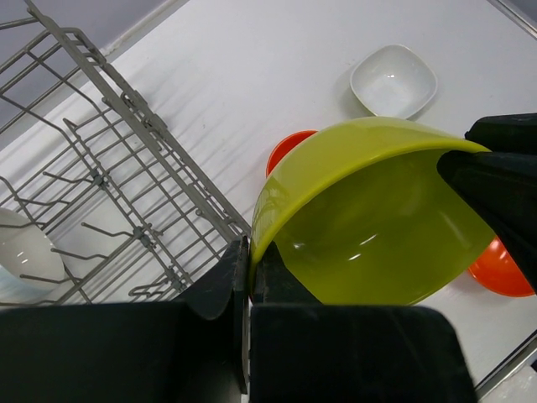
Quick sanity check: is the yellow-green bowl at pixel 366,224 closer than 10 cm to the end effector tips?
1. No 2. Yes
2
